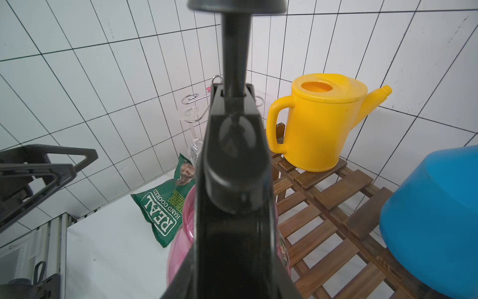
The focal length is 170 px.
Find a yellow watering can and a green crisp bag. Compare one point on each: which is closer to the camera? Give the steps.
Yellow watering can: pixel (329, 103), depth ~ 20.9 cm
Green crisp bag: pixel (160, 201), depth ~ 51.7 cm
Comparison: 20.9 < 51.7
Closer: yellow watering can
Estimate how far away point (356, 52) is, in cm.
37.4
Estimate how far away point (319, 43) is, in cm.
42.6
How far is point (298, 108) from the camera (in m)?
0.24
